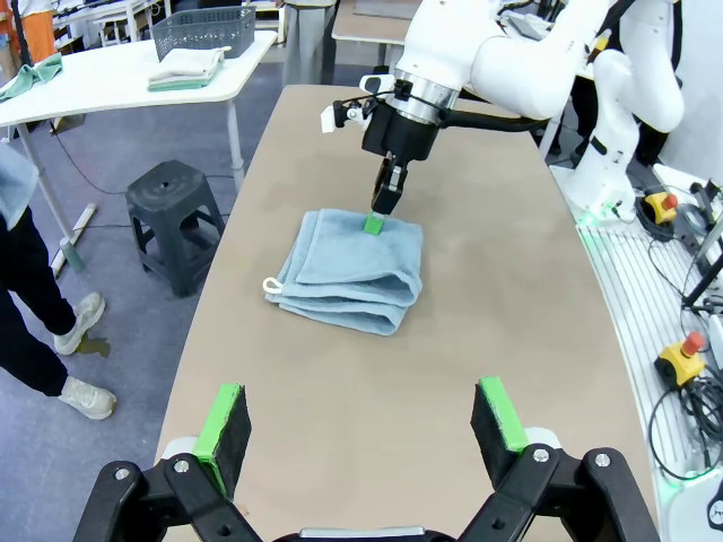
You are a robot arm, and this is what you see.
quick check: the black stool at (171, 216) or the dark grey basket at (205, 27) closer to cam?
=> The dark grey basket
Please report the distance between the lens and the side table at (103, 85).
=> 97.8 centimetres
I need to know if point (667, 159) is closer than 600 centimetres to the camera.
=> Yep
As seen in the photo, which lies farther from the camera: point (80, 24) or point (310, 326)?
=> Point (80, 24)
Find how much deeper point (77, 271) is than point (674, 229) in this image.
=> 70.1 centimetres
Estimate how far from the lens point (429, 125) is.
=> 48.4 centimetres
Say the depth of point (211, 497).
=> 7.9 centimetres
